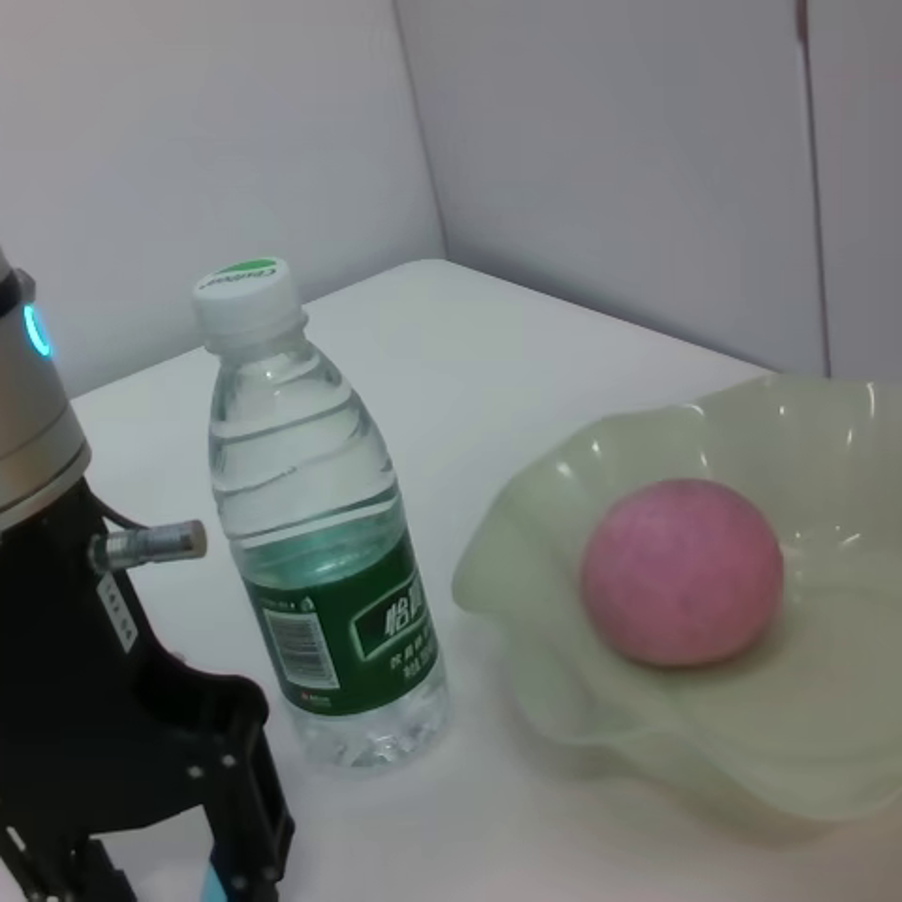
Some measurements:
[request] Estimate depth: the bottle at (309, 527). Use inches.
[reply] About 14.0 in from the camera.
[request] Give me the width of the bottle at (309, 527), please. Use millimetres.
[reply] Roughly 58 mm.
